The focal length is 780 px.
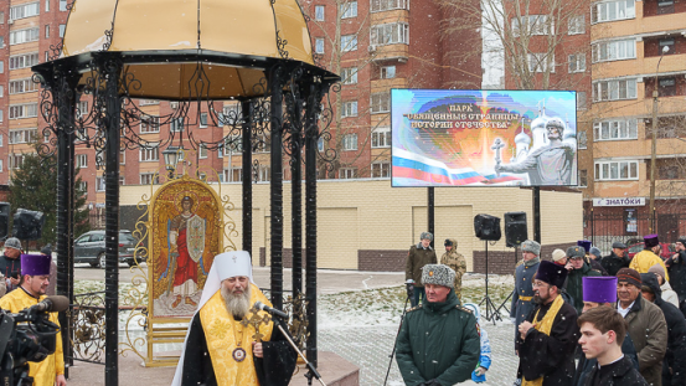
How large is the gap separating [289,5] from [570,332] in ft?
16.0

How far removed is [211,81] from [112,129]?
10.4 feet

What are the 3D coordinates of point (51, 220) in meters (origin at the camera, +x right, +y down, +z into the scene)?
(-11.74, 1.11, 31.20)

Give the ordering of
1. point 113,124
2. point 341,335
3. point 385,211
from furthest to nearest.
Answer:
point 385,211 → point 341,335 → point 113,124

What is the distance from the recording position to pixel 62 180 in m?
8.24

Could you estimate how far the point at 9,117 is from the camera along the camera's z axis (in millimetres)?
69958

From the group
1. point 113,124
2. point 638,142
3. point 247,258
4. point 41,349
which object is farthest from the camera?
point 638,142

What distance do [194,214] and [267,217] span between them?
22.8 metres

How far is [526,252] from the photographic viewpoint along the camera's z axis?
41.3 ft

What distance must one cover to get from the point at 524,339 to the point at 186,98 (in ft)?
21.2

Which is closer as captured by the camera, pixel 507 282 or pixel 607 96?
pixel 507 282

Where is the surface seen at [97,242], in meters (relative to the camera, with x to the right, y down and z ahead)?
(-10.33, 2.09, 32.55)

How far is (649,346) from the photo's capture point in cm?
598

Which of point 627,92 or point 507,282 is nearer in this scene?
point 507,282

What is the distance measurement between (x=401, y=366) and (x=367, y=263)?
89.2 ft

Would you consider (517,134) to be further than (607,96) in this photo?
No

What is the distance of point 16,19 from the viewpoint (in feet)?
229

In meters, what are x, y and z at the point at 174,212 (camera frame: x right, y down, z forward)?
(-2.07, 0.25, 9.54)

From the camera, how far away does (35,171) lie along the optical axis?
3325 cm

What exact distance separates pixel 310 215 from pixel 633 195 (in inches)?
1625

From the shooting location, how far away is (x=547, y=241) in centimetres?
3303

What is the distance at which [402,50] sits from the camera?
1889 inches

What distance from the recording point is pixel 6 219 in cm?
1230
